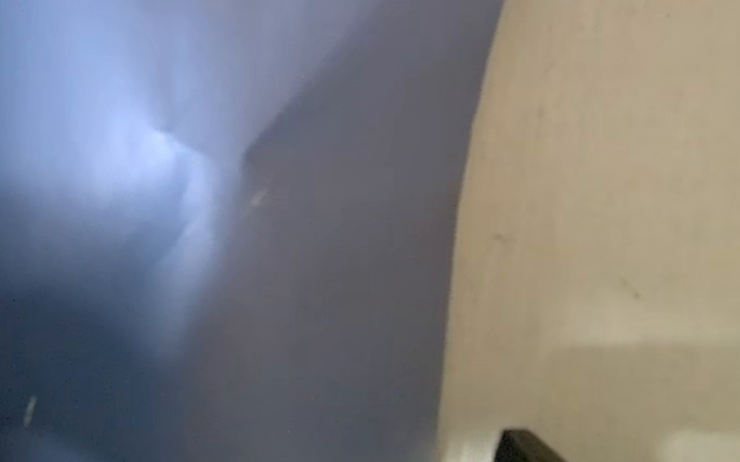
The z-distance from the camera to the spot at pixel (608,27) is 106 mm.
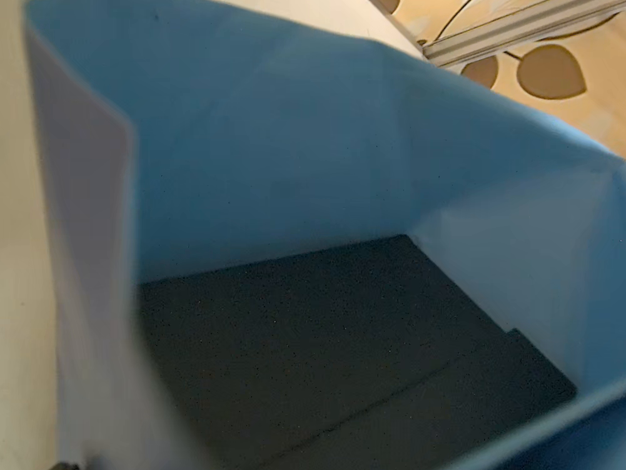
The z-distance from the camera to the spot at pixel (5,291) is 165 mm.
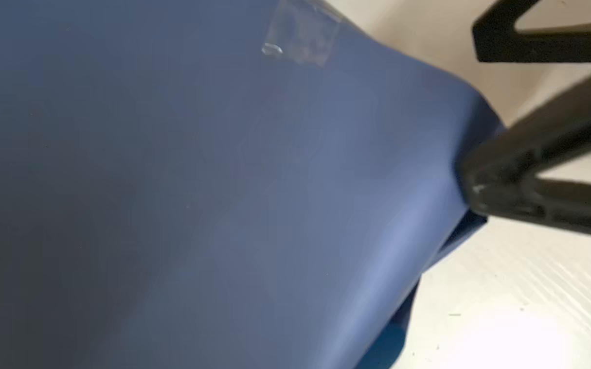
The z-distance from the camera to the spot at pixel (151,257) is 84 mm.
